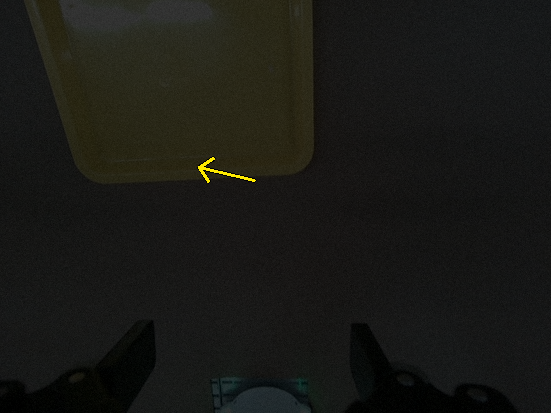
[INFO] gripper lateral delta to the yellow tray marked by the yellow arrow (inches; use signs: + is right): -4
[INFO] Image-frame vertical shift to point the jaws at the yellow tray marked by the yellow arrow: up
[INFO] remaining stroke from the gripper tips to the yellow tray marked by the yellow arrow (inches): 13
